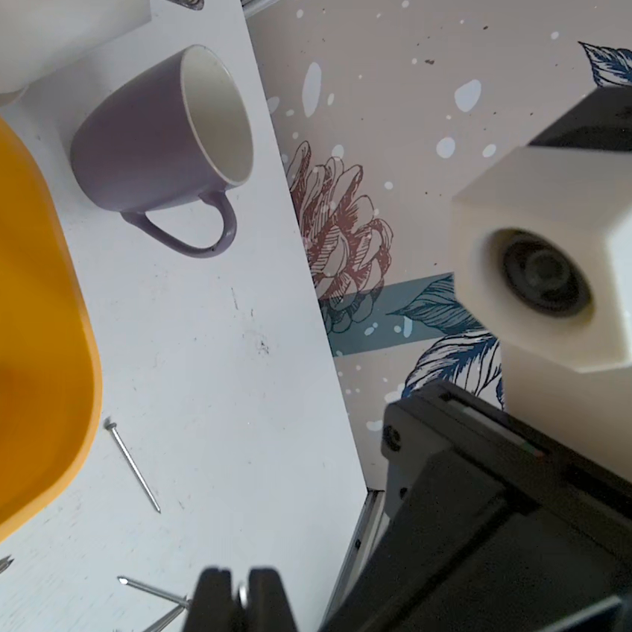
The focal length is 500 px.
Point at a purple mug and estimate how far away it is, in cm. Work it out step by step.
Pixel: (160, 150)
Opposite edges: (106, 99), (245, 180)
Size in the image = √((245 - 106)² + (180 - 99)²) = 161 px
True size ≈ 9.7 cm
Depth = focal length · true size / size in the image = 500 · 9.7 / 161 = 30.1 cm
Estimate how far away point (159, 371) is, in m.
0.377
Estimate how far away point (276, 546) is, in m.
0.486
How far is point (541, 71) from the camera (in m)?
0.586
